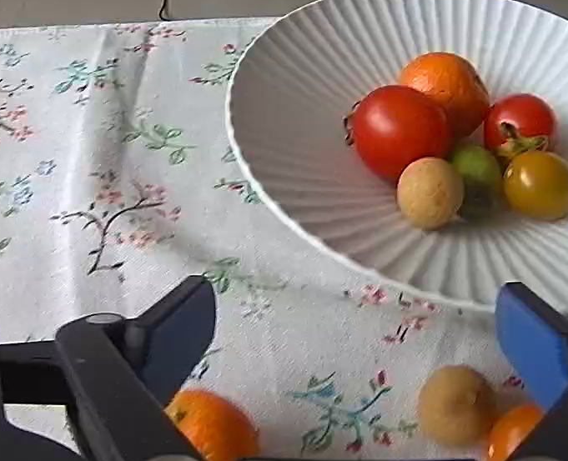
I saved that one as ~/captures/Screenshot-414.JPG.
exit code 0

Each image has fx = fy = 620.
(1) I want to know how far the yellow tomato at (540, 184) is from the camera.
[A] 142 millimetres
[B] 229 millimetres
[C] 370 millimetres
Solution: B
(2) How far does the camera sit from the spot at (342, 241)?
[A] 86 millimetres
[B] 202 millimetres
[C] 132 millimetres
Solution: B
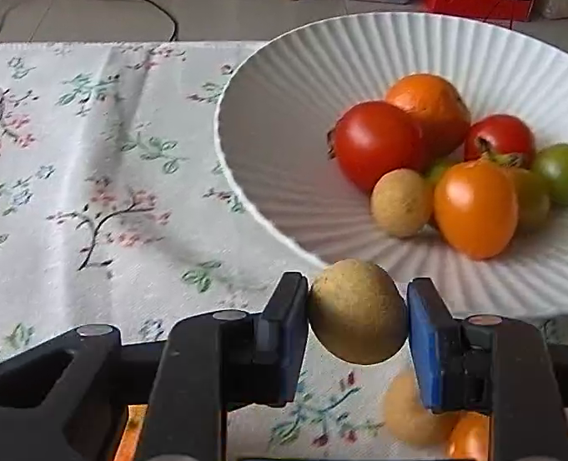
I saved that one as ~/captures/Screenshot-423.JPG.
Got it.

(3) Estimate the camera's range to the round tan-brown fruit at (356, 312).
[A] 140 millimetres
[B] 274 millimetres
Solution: A
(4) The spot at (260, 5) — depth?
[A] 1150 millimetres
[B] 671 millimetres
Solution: A
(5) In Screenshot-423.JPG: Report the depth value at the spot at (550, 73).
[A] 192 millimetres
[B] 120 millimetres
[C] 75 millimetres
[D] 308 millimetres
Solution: D
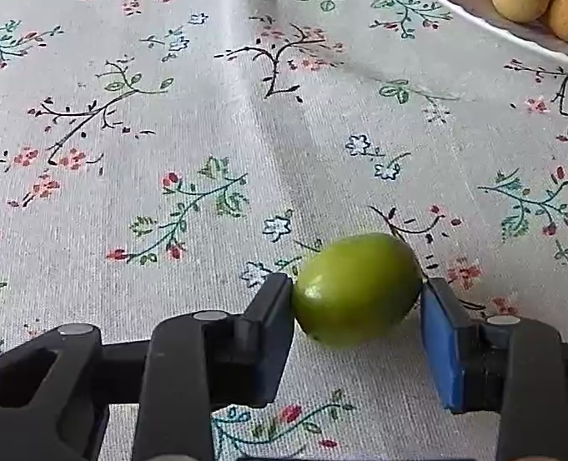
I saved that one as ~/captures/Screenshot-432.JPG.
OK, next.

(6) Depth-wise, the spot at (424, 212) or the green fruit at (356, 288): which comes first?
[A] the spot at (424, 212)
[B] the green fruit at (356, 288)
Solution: B
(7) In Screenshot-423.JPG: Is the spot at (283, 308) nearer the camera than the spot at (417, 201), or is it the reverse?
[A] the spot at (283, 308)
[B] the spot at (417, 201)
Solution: A
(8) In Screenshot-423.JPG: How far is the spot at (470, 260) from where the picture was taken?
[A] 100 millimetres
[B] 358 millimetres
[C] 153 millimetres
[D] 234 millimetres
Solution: D
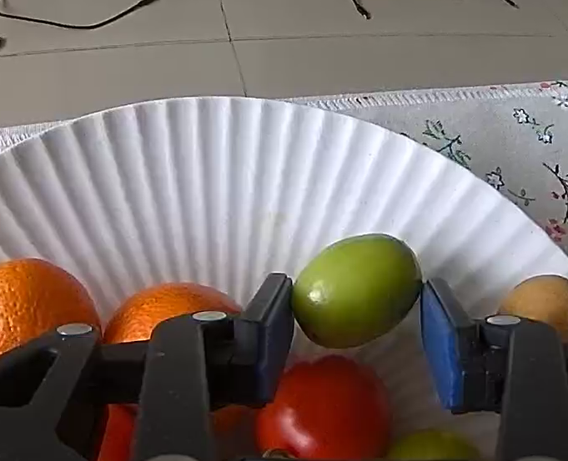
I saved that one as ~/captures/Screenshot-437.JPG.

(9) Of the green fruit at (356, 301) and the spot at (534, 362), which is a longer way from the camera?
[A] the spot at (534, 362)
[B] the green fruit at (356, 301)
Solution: B
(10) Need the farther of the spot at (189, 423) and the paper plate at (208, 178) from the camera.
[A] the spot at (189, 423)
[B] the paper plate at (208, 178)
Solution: B
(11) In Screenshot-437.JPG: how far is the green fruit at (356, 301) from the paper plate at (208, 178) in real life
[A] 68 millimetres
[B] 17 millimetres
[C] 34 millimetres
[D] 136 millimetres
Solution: A
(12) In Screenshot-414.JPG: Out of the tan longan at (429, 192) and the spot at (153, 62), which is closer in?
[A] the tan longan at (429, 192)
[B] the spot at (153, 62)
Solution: A
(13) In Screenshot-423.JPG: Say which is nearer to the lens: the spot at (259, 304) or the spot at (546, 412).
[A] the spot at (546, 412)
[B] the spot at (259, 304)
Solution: A
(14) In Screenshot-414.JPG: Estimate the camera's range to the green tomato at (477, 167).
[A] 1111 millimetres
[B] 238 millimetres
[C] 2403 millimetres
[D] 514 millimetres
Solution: B
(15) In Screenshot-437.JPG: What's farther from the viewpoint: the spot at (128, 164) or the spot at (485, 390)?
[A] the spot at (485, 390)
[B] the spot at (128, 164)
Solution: B
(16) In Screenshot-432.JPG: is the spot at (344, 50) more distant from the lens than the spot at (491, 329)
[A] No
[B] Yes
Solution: B
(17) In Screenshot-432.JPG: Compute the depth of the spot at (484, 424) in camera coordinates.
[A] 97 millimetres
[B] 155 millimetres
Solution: B
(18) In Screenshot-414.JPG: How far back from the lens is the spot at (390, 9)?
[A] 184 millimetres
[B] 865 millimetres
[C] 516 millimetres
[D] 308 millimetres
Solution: D
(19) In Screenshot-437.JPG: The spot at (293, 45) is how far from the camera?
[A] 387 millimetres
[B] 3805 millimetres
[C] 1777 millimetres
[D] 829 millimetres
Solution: D
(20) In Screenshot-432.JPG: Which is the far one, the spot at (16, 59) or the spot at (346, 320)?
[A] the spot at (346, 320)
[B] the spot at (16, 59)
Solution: B
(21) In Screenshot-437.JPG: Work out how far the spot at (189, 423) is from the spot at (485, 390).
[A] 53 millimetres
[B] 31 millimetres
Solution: A
